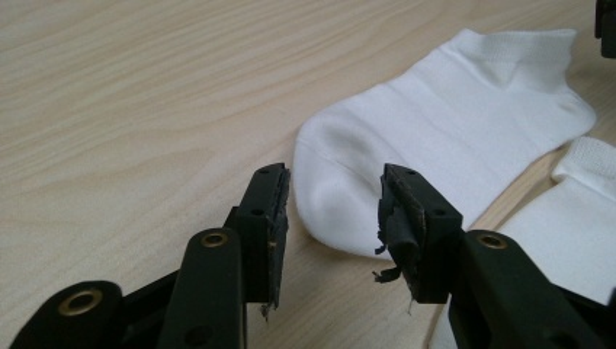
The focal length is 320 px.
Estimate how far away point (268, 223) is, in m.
0.072
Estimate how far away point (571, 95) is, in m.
0.192
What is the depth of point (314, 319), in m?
0.114
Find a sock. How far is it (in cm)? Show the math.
Location: (461, 121)
Edge pixels: (407, 72), (485, 209)
Apparent span = √((485 − 407)² + (209 − 72)²) = 158 px
Real span ≈ 8.6 cm
Distance = focal length × real span ÷ apparent span = 320 × 8.6 ÷ 158 = 17.4 cm
